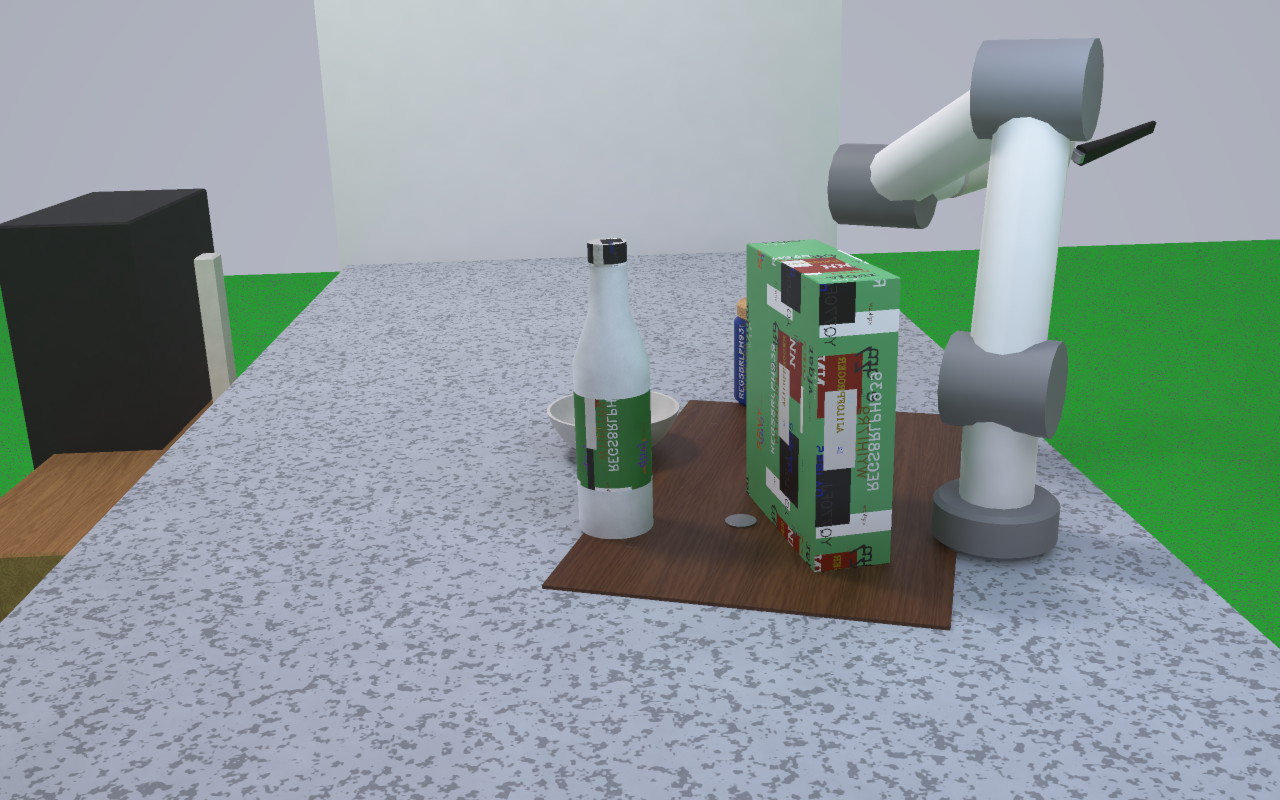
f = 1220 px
| depth at the box located at column 822, row 399 | 85 cm. |
| camera depth of the bottle located at column 612, row 404 | 93 cm. |
| distance from camera to pixel column 920, row 184 | 100 cm. |
